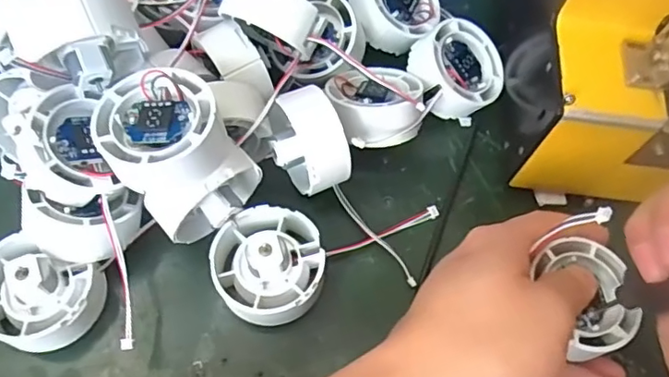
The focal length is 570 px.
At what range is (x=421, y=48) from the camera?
328 millimetres

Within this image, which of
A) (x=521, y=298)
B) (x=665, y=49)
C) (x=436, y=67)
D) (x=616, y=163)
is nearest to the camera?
(x=521, y=298)

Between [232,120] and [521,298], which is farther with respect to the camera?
[232,120]

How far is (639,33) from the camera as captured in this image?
0.903 ft

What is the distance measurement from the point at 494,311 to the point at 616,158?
0.130 m

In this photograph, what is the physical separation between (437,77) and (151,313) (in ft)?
0.643

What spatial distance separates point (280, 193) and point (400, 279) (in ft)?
0.261

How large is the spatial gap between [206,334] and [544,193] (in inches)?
7.89

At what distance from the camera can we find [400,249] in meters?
0.304

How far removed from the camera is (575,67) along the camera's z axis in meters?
0.263

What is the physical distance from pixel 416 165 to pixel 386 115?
1.79 inches

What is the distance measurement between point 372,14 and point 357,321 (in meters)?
0.179

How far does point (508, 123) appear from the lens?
1.078 ft

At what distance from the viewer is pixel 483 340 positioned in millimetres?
200

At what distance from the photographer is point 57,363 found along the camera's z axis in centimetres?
26.8

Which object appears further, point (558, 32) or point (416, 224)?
point (416, 224)

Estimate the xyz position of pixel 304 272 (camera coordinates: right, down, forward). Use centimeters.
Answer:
(-1.4, 4.1, 27.8)

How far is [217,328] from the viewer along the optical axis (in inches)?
10.97

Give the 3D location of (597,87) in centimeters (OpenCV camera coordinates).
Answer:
(12.1, -4.7, 26.1)

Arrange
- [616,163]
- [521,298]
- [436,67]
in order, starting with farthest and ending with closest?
[436,67]
[616,163]
[521,298]

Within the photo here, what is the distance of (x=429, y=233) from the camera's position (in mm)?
309

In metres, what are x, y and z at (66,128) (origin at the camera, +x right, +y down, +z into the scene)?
(-0.123, -0.027, 0.260)

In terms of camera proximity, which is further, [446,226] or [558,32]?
[446,226]
